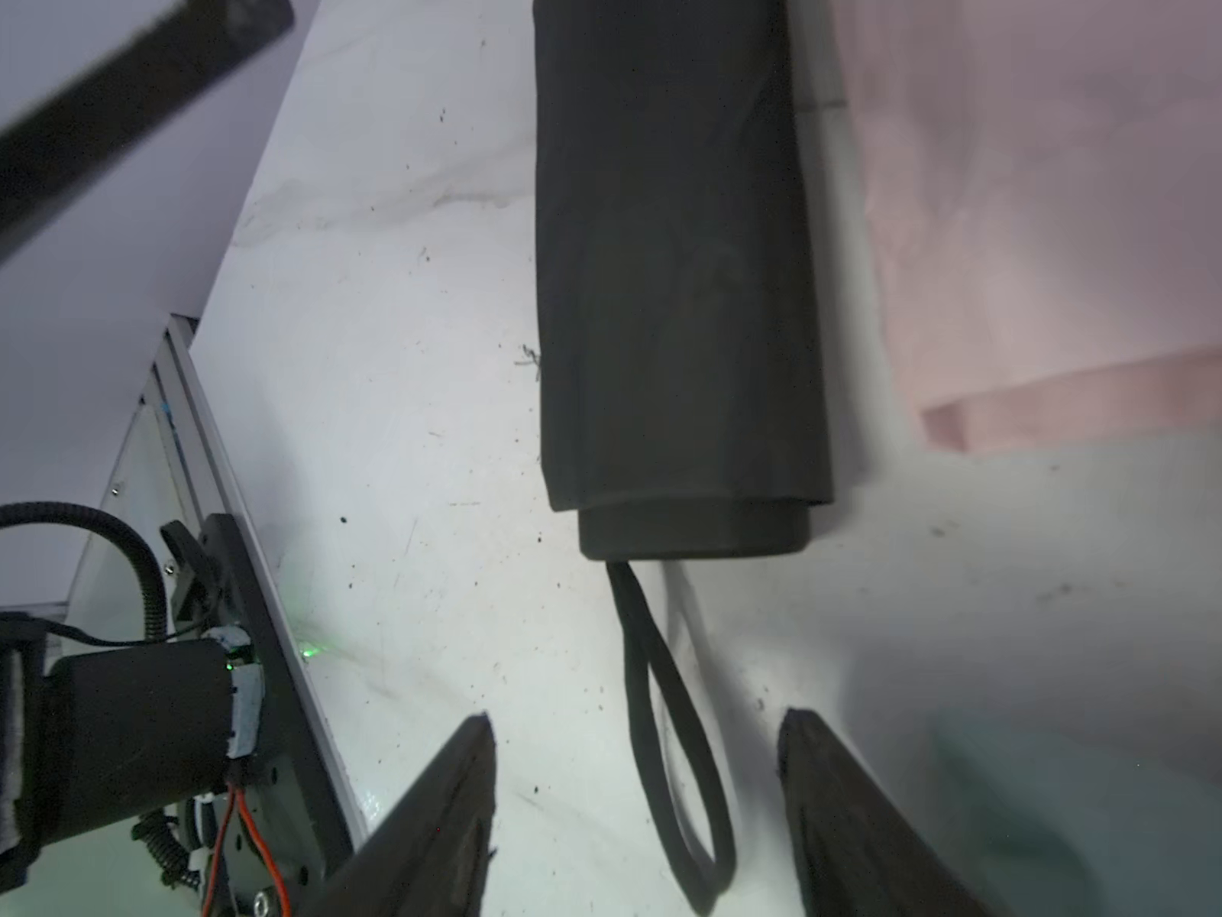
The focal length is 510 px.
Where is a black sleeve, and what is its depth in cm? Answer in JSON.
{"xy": [675, 264], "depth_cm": 11.0}
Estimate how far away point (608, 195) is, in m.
0.120
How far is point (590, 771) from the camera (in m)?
0.138
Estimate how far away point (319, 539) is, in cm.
23.3
